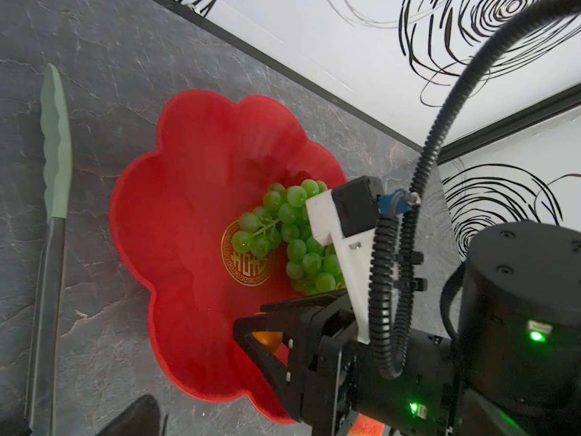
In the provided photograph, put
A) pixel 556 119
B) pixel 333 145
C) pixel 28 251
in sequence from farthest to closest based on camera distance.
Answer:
pixel 556 119 > pixel 333 145 > pixel 28 251

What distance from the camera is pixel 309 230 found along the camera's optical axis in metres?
0.317

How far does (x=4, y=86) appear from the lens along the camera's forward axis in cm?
21.9

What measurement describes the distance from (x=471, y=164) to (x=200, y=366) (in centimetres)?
75.5

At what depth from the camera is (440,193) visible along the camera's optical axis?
70.2 centimetres

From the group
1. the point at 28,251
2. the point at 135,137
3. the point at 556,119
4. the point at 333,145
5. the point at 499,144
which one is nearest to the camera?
the point at 28,251

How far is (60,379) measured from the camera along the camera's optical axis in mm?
195

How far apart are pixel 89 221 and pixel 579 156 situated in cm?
80.3

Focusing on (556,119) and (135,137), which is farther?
(556,119)

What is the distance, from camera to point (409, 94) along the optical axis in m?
0.572

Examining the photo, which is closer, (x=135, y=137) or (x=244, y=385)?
(x=244, y=385)

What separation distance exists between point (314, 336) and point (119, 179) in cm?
14.4

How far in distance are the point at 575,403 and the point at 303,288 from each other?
21.9 cm

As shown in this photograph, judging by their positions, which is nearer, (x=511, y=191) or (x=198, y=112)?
(x=198, y=112)

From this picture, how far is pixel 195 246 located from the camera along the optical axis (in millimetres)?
272

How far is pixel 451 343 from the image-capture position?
0.176m

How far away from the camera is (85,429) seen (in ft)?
0.645

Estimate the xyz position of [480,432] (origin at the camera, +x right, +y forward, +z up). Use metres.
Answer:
(0.049, 0.079, -0.051)

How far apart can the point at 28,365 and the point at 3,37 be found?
0.637ft

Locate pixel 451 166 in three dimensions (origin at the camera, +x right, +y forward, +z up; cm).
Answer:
(40.3, 78.1, 11.8)

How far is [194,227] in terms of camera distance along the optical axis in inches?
10.87

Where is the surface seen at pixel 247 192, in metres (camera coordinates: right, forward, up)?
(-0.041, 0.326, 0.023)

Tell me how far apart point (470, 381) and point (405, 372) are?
0.117 ft
